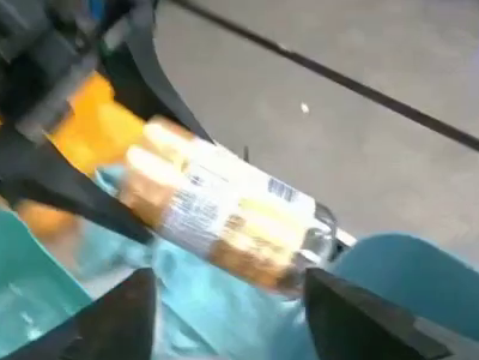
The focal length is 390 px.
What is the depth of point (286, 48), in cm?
212.9
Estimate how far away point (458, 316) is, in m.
0.331
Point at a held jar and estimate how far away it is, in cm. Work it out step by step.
Location: (225, 216)
Edges: (199, 256), (248, 164)
Size in pixels = √((248 - 199)² + (256 - 164)²) = 104 px
True size ≈ 5.5 cm
Distance from the camera = focal length · true size / size in pixels = 390 · 5.5 / 104 = 20.6 cm
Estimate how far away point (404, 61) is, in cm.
196.3
